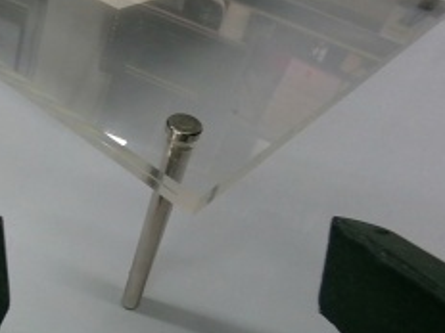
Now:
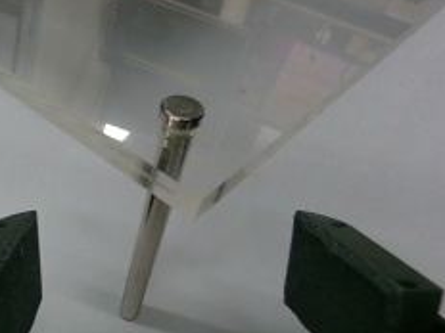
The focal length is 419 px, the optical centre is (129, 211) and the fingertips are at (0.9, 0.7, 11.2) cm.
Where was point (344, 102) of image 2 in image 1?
[329, 120]
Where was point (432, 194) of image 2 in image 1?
[403, 205]
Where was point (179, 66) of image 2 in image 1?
[178, 78]
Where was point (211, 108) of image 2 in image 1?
[209, 121]
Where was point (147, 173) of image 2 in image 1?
[154, 175]
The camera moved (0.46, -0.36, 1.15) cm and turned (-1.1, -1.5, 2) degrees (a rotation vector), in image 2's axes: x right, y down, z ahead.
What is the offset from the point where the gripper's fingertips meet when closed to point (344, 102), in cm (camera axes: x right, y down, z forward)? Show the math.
Same point in image 1: (329, 120)
Lens distortion: small
Corrected for the turn = (329, 120) rotated by (1.1, 1.5, -2) degrees = (340, 103)
Parallax in x = 340 − 344 = -4 px, too small to triangulate
Depth by eye ≈ 16.5 cm
Right of the camera = (x − centre x) × depth ÷ focal length = (344 − 129) × 16.5 ÷ 419 = 8.5 cm
Down from the camera = (y − centre y) × depth ÷ focal length = (102 − 211) × 16.5 ÷ 419 = -4.3 cm
From the fingertips = (right, down, depth) − fingertips = (8.5, -4.3, 16.5) − (0.9, 0.7, 11.2) = (7.6, -5.0, 5.3) cm
Between the fingers? no
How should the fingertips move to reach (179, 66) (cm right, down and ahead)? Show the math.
Same point in image 1: (178, 78)
Lens distortion: small
Corrected for the turn = (178, 78) rotated by (1.1, 1.5, -2) degrees = (185, 67)
Parallax in x = 185 − 179 = 6 px, too small to triangulate
Depth by eye ≈ 18.0 cm
Right of the camera = (x − centre x) × depth ÷ focal length = (179 − 129) × 18.0 ÷ 419 = 2.1 cm
Down from the camera = (y − centre y) × depth ÷ focal length = (66 − 211) × 18.0 ÷ 419 = -6.2 cm
From the fingertips = (right, down, depth) − fingertips = (2.1, -6.2, 18.0) − (0.9, 0.7, 11.2) = (1.2, -6.9, 6.8) cm
Between the fingers? no
